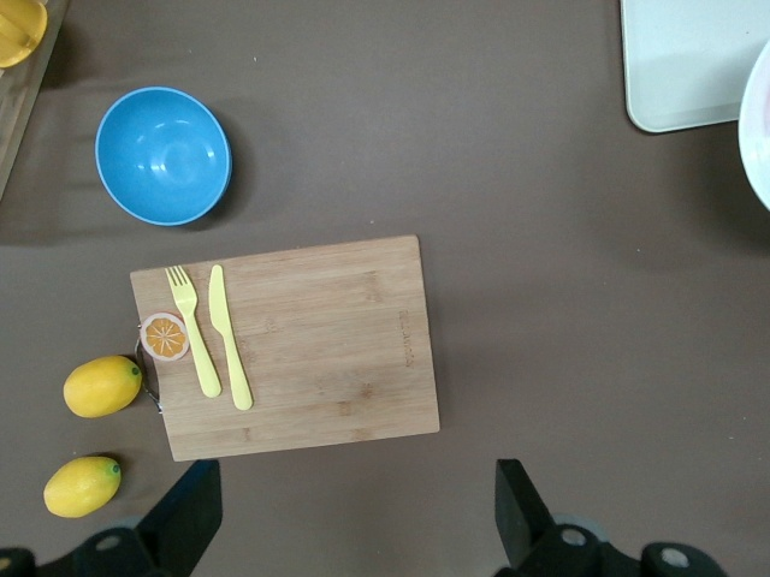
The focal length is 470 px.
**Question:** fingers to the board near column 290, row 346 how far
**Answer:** About 39.2 cm from the board.

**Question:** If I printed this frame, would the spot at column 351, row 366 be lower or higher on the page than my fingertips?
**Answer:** The spot at column 351, row 366 is higher in the frame.

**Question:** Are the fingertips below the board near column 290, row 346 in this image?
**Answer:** Yes.

